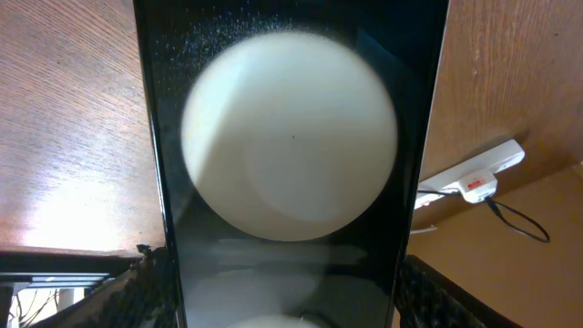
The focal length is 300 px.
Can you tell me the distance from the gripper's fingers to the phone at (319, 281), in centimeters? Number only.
1.0
